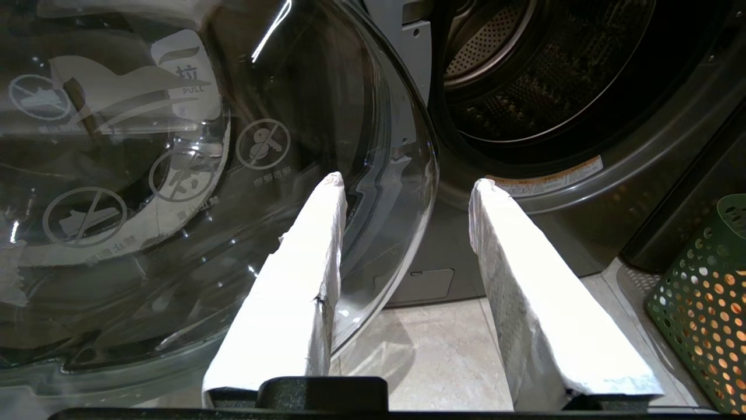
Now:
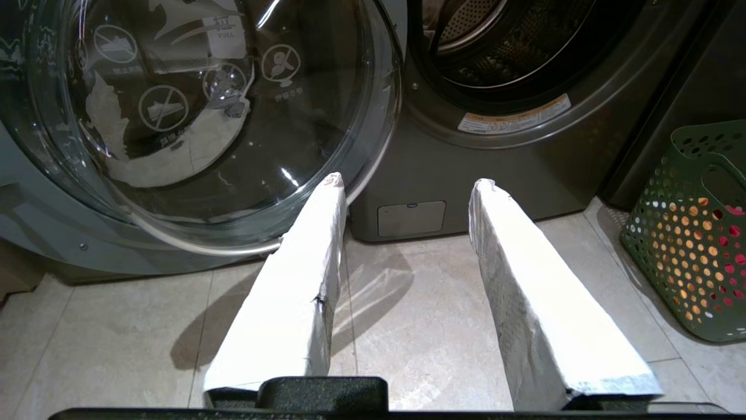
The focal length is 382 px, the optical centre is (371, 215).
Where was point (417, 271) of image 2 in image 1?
[419, 345]
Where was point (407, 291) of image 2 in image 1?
[407, 372]
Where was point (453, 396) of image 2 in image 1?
out of view
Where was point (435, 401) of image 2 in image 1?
out of view
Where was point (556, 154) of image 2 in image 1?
[582, 219]
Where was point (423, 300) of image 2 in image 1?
[426, 384]
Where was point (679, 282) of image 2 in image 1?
[725, 374]
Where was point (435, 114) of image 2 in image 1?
[450, 176]
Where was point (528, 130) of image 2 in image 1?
[554, 193]
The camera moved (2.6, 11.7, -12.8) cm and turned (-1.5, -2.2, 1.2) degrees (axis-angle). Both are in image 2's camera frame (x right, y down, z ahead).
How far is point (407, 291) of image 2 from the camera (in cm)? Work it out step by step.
Match in image 1: (407, 372)
Lens distortion: small
Without the rotation = (407, 372) rotated by (1.5, 2.2, -1.2) degrees = (425, 360)
Shift in y = 360 - 291 = 69 px
Pixels from centre = 360 - 215 = 145 px
Depth = (focal length · move down - pixels from centre · move ahead) / shift = (382 · 11.7 - 145 · (-12.8)) / 69 = (4469.4 - (-1856)) / 69 = 6325.4 / 69 = 91.7 cm
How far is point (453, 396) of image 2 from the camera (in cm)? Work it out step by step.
Match in image 1: out of view, so can't triangulate
Depth ≈ 74.7 cm
